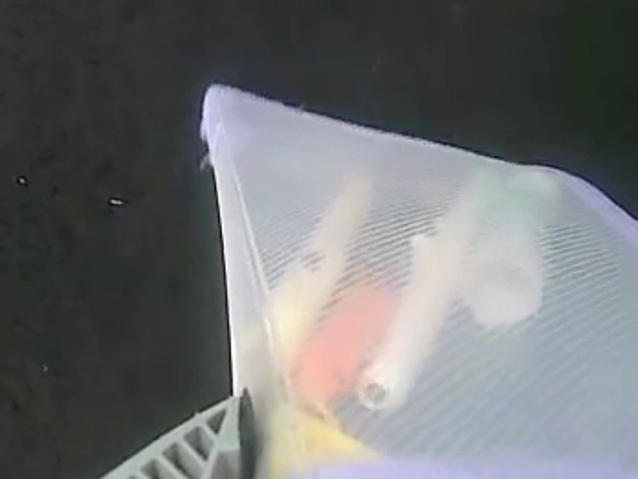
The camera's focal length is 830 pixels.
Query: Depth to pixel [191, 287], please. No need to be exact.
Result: 31 cm
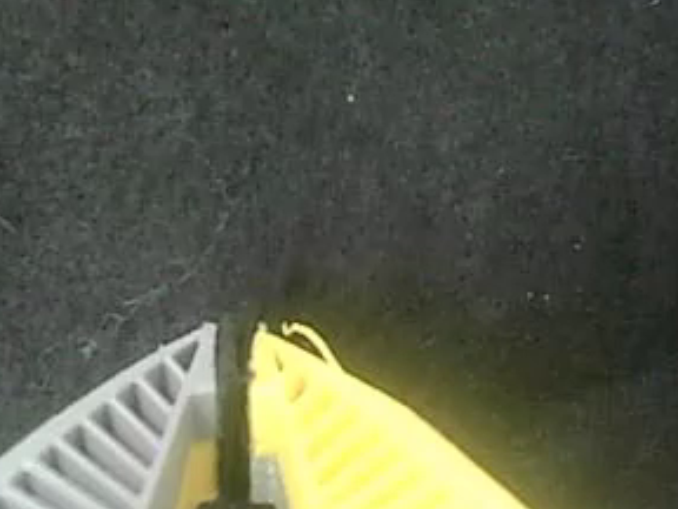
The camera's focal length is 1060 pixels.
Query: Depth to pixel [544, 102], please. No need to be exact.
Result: 9 cm
